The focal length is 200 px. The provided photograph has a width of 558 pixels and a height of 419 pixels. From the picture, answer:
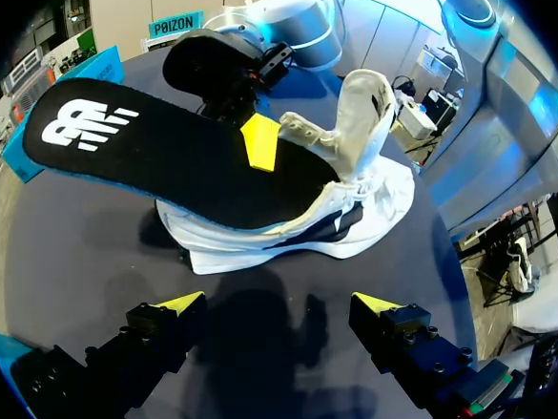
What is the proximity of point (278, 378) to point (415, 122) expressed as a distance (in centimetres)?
235.6

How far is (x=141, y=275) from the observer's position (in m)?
0.176

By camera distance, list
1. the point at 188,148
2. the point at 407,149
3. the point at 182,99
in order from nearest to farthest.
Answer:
1. the point at 188,148
2. the point at 182,99
3. the point at 407,149

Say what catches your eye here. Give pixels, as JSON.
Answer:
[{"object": "shoe", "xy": [358, 199]}]

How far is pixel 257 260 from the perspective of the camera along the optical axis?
0.192 m

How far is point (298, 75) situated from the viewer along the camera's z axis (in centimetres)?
42.9

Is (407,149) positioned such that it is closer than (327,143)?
No

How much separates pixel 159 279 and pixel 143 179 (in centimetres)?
14.7

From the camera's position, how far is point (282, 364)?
154mm

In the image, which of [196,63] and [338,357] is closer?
[196,63]

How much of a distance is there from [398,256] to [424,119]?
2244mm

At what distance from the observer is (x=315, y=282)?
0.199 meters

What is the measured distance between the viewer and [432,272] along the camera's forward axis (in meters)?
0.217

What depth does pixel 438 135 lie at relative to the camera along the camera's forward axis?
171.2 centimetres

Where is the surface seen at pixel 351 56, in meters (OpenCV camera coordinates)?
(0.833, -1.790, 1.738)

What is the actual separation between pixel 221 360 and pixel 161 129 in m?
0.197

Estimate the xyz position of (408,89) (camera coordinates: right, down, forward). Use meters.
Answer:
(1.556, -1.481, 1.742)

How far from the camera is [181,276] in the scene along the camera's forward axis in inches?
7.24
